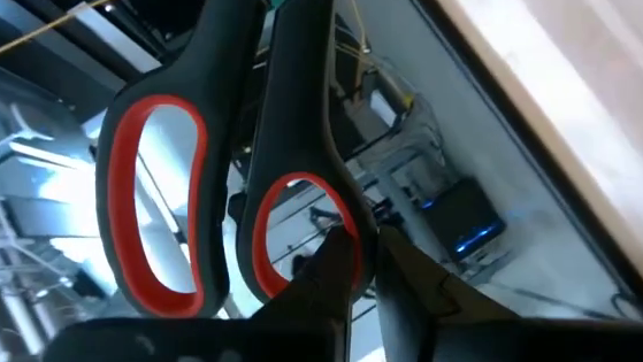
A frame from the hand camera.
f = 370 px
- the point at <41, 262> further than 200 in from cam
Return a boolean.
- false
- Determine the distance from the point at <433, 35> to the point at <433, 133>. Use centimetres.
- 266.6 cm
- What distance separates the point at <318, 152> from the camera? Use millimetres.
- 102 mm
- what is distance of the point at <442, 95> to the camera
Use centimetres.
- 244.8 cm
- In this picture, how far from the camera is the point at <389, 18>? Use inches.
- 97.1 in
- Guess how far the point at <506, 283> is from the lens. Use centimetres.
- 344.1 cm
